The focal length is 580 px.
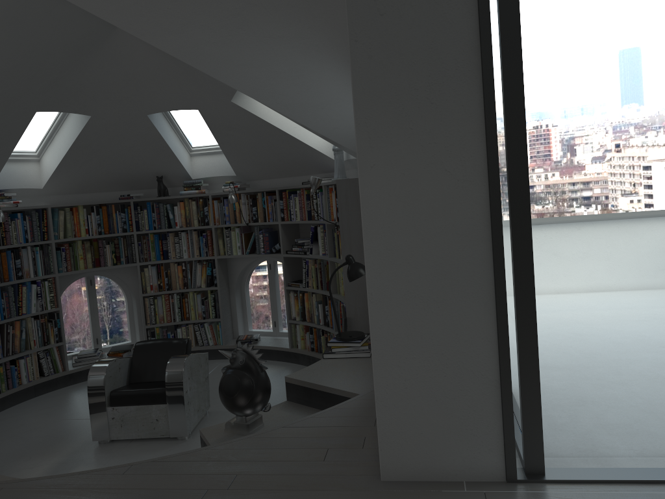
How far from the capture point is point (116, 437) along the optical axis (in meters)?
4.80

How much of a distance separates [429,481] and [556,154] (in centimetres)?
1674

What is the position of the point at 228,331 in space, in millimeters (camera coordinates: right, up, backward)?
(-1312, -1243, -7247)

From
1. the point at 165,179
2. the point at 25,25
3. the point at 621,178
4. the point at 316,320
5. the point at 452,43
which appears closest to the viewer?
the point at 452,43

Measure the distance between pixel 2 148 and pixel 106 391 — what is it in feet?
8.64

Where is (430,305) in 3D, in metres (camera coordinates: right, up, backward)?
(0.41, -0.30, -2.39)

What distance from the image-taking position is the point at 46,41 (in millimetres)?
4628

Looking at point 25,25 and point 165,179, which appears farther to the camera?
point 165,179

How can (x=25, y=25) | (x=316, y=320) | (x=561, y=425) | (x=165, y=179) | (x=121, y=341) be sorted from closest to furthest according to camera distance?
(x=561, y=425) < (x=25, y=25) < (x=316, y=320) < (x=165, y=179) < (x=121, y=341)

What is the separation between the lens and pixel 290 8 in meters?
2.95

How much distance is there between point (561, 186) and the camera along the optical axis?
17536 millimetres

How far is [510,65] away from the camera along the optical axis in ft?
7.51

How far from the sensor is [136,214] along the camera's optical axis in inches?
274

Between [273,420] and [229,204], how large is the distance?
12.1 feet

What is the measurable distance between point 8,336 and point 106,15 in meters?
4.35

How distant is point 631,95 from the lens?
16242mm

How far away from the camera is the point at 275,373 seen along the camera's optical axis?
6.37m

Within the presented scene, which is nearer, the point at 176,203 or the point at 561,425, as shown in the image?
the point at 561,425

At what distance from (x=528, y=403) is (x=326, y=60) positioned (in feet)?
7.04

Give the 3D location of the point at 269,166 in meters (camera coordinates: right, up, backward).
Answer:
(-0.74, 0.77, -6.79)

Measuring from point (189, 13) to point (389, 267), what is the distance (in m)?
1.71

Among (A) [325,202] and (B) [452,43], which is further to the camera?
(A) [325,202]

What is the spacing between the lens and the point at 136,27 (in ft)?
10.1
